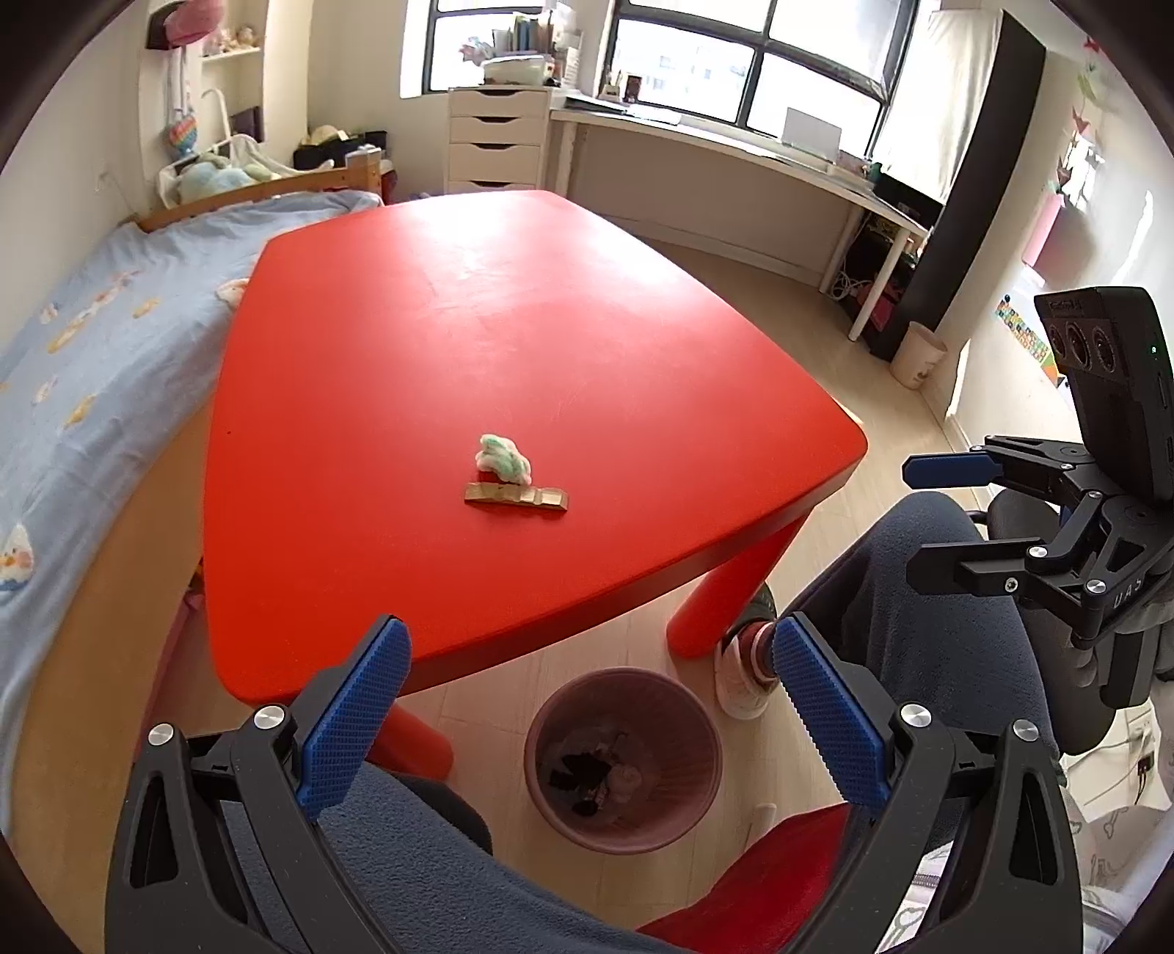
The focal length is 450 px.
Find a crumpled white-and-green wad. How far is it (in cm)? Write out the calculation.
Position in the image: (503, 456)
Endpoints: (478, 452), (530, 468)
Span in the image = √((530 - 478)² + (468 - 452)²) = 54 px
Actual span ≈ 3.2 cm
Distance from the camera = focal length × actual span / span in the image = 450 × 3.2 / 54 = 26.7 cm
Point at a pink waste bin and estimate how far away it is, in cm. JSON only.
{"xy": [622, 756], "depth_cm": 56.9}
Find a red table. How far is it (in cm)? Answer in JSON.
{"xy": [513, 309], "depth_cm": 39.5}
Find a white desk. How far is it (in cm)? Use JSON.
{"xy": [734, 147], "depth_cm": 107.3}
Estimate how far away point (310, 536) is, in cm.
22.2
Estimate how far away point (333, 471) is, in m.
0.252
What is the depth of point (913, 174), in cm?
113.6
